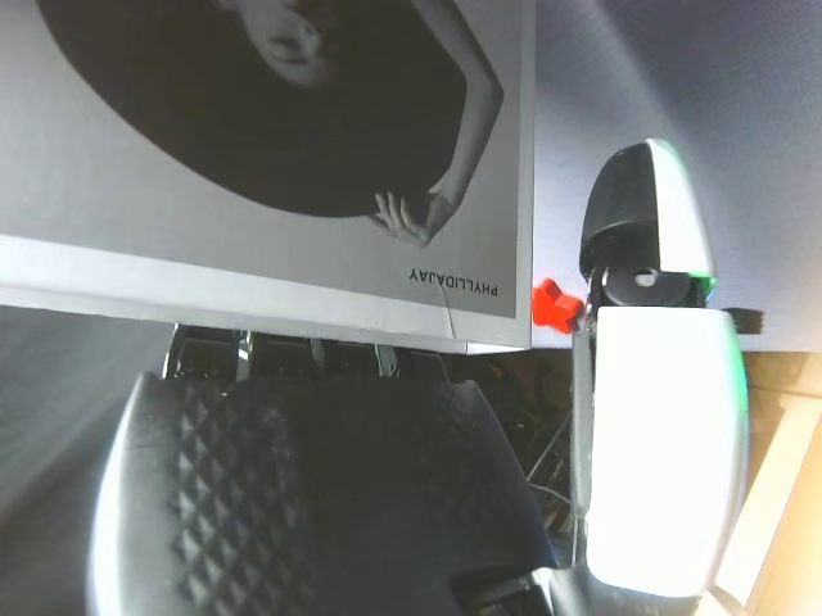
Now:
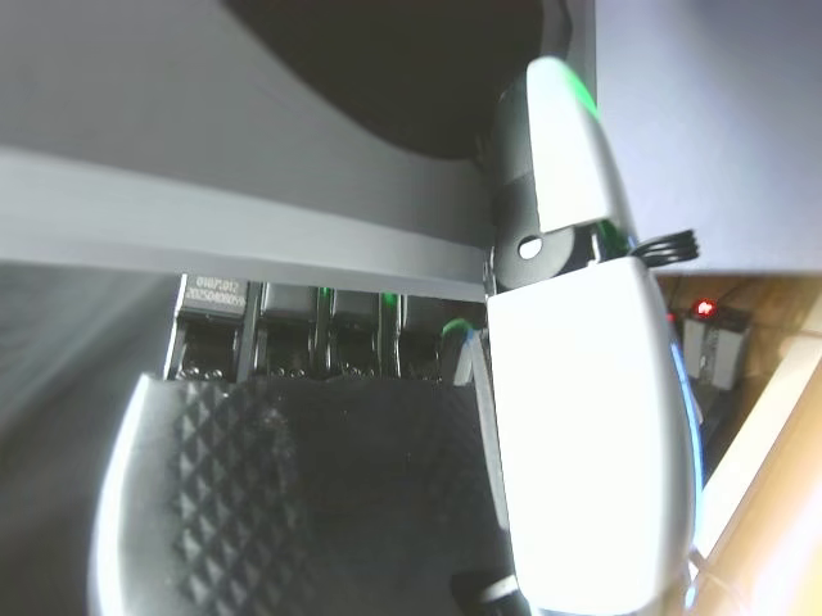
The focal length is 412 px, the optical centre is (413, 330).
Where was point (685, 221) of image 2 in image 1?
hidden
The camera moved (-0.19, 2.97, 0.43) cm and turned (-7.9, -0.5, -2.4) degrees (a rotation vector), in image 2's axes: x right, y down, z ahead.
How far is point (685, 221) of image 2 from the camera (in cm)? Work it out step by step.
Match in image 1: hidden, so can't triangulate
Depth: about 31.3 cm
